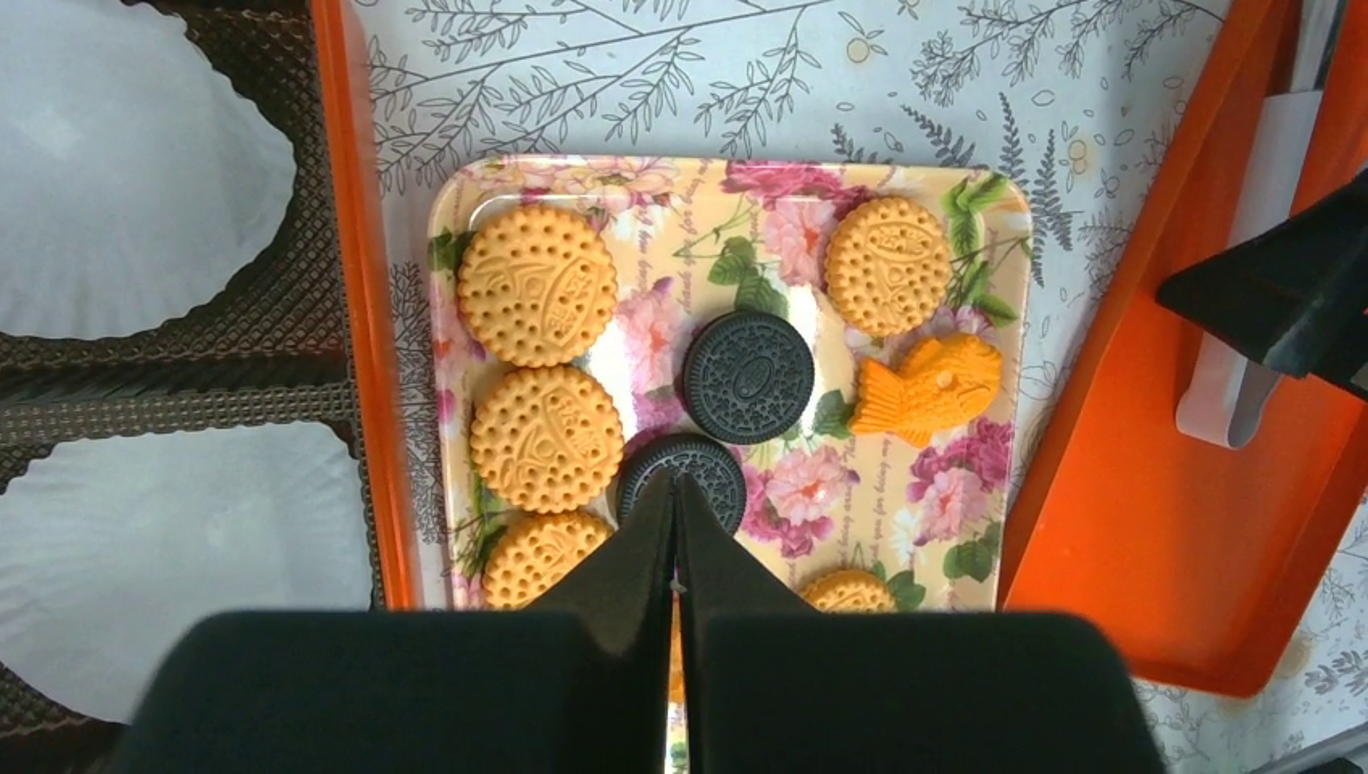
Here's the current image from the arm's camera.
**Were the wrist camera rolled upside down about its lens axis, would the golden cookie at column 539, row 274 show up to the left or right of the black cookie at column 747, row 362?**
Right

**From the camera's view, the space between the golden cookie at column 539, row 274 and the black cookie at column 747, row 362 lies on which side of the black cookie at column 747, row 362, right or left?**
Left

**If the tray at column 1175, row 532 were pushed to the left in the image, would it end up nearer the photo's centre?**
Yes

